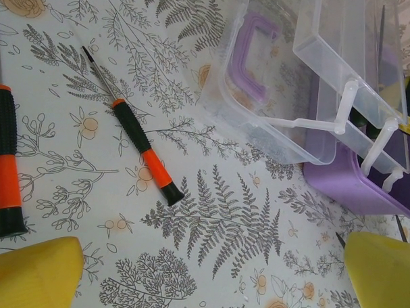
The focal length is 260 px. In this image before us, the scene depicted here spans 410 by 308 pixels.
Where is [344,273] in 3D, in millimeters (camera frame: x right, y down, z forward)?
(179, 152, 333)

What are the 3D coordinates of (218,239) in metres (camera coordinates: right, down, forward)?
(0.012, 0.078, 0.241)

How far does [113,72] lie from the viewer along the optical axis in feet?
0.730

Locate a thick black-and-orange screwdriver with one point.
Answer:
(5,157)

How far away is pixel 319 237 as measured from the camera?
32.2cm

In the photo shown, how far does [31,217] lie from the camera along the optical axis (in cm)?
16.8

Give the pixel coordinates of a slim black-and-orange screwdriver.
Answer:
(142, 151)

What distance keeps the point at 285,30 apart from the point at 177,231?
33.3 cm

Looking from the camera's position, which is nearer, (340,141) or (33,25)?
(33,25)

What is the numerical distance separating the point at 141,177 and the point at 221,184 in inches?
3.21

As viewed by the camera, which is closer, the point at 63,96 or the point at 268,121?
the point at 63,96

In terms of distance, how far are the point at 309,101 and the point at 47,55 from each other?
1.066 feet

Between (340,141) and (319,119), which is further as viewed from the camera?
(340,141)

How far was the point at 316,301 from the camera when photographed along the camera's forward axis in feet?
0.958

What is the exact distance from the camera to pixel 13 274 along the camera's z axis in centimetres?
6.8

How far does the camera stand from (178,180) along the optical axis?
233 millimetres

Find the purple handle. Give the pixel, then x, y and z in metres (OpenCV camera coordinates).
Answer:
[240,57], at (0.043, -0.116, 0.313)

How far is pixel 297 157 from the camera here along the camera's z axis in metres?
0.271

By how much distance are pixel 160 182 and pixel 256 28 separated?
0.846ft

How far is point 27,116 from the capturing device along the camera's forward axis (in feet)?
0.590
